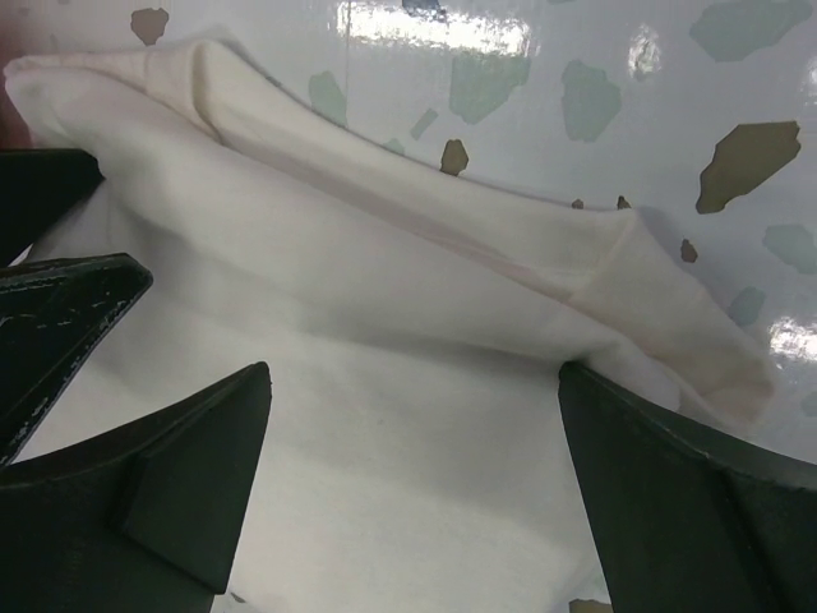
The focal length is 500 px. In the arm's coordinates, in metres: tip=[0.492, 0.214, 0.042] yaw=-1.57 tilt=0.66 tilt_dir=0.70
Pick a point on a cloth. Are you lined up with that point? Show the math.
Cloth: at (383, 294)
Going straight down, the gripper lands at: (434, 355)
Error right in the image ≈ -0.015 m
Error up in the image ≈ 0.020 m
Image right, in the arm's axes = (cos(yaw), sin(yaw)) = (cos(-1.57), sin(-1.57)) = (0.001, -1.000)
Image up, in the arm's axes = (-sin(yaw), cos(yaw)) = (1.000, 0.001)
Move = error right × image right + error up × image up = -0.015 × (0.001, -1.000) + 0.020 × (1.000, 0.001) = (0.020, 0.015) m
Target = tip + move = (0.492, 0.214) + (0.020, 0.015) = (0.512, 0.229) m
Length of the move = √(0.020² + 0.015²) = 0.025 m
Lined up (within 0.02 m)? 0.025 ≥ 0.02, so no
